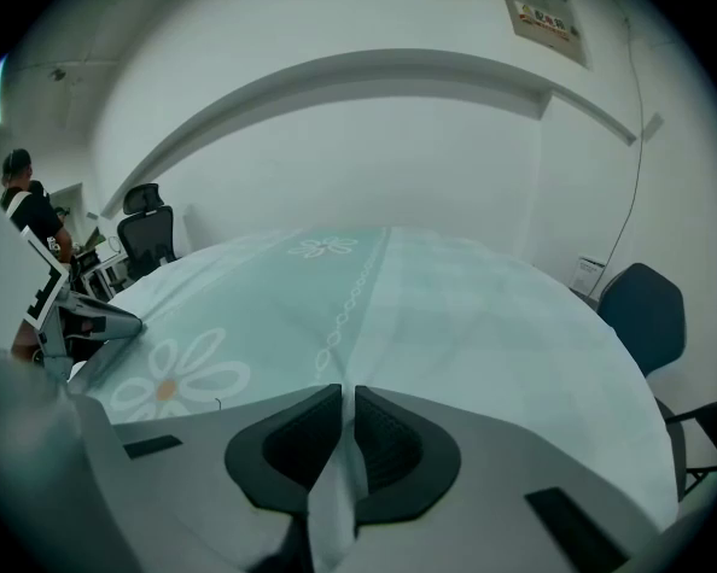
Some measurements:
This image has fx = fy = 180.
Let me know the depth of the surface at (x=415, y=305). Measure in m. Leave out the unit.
0.19
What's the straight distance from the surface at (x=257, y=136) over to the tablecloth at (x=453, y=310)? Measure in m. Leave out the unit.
1.21
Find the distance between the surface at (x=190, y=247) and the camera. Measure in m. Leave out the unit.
1.23
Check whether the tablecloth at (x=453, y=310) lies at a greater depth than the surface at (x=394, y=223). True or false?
false
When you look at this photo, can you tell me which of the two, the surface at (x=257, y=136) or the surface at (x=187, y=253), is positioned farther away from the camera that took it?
surface at (x=187, y=253)
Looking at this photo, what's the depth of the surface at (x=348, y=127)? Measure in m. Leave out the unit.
0.69
